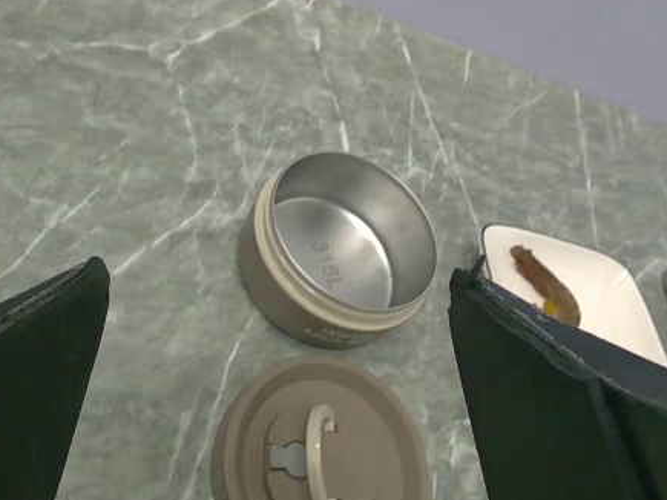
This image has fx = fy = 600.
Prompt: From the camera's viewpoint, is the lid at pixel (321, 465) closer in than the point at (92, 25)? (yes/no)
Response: yes

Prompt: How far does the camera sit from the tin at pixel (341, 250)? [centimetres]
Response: approx. 39.5 centimeters

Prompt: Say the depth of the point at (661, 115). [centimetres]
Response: approx. 74.3 centimeters

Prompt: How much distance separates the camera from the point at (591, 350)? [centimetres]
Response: approx. 9.6 centimeters

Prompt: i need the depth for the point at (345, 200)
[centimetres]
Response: approx. 40.0 centimeters

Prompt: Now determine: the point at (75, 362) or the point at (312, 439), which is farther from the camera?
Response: the point at (312, 439)

